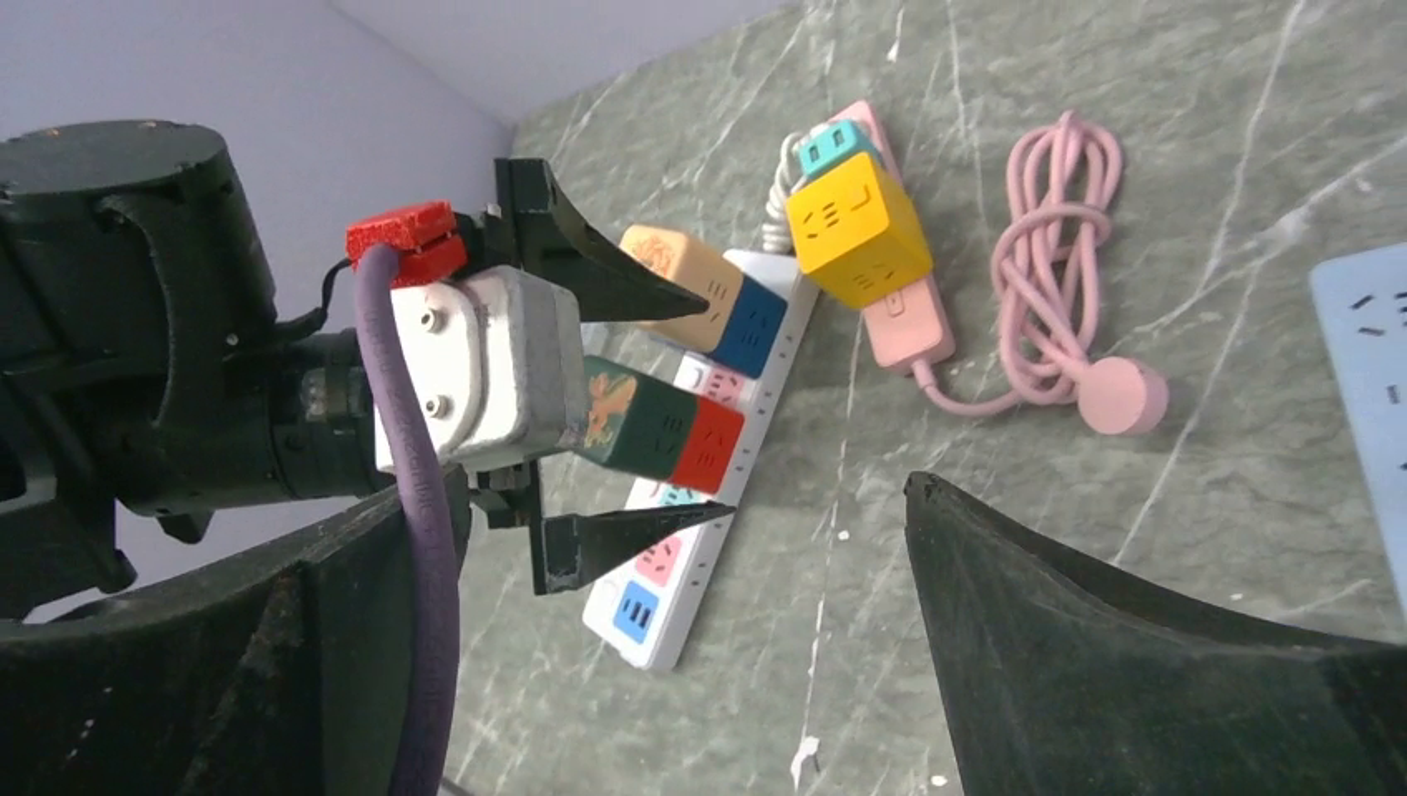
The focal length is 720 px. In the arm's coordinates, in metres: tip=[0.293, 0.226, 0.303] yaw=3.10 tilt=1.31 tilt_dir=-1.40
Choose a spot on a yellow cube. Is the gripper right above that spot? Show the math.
Yellow cube: at (851, 216)
Going straight down, the gripper lands at: (1072, 594)
Gap right in the picture ≈ -0.062 m
Gap up in the picture ≈ 0.206 m
Picture right, in the arm's axes = (cos(yaw), sin(yaw)) = (cos(3.10), sin(3.10)) = (-0.999, 0.042)
Picture up, in the arm's axes = (-sin(yaw), cos(yaw)) = (-0.042, -0.999)
Move = gap right × picture right + gap up × picture up = -0.062 × (-0.999, 0.042) + 0.206 × (-0.042, -0.999) = (0.053, -0.208) m
Target = tip + move = (0.293, 0.226) + (0.053, -0.208) = (0.346, 0.018) m
Length of the move = √(0.053² + (-0.208)²) = 0.215 m
Lined up (within 0.02 m)? 0.215 ≥ 0.02, so no
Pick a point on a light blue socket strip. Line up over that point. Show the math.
Light blue socket strip: at (1361, 281)
Going straight down, the gripper lands at: (1072, 594)
Gap right in the picture ≈ 0.142 m
Gap up in the picture ≈ 0.119 m
Picture right, in the arm's axes = (cos(yaw), sin(yaw)) = (cos(3.10), sin(3.10)) = (-0.999, 0.042)
Picture up, in the arm's axes = (-sin(yaw), cos(yaw)) = (-0.042, -0.999)
Move = gap right × picture right + gap up × picture up = 0.142 × (-0.999, 0.042) + 0.119 × (-0.042, -0.999) = (-0.147, -0.113) m
Target = tip + move = (0.293, 0.226) + (-0.147, -0.113) = (0.146, 0.113) m
Length of the move = √((-0.147)² + (-0.113)²) = 0.185 m
Lined up to begin with (within 0.02 m)? 0.185 ≥ 0.02, so no
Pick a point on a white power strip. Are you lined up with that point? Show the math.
White power strip: at (642, 604)
Going straight down, the gripper lands at: (1072, 594)
Gap right in the picture ≈ -0.270 m
Gap up in the picture ≈ 0.008 m
Picture right, in the arm's axes = (cos(yaw), sin(yaw)) = (cos(3.10), sin(3.10)) = (-0.999, 0.042)
Picture up, in the arm's axes = (-sin(yaw), cos(yaw)) = (-0.042, -0.999)
Move = gap right × picture right + gap up × picture up = -0.270 × (-0.999, 0.042) + 0.008 × (-0.042, -0.999) = (0.269, -0.019) m
Target = tip + move = (0.293, 0.226) + (0.269, -0.019) = (0.562, 0.207) m
Length of the move = √(0.269² + (-0.019)²) = 0.270 m
Lined up (within 0.02 m)? 0.270 ≥ 0.02, so no
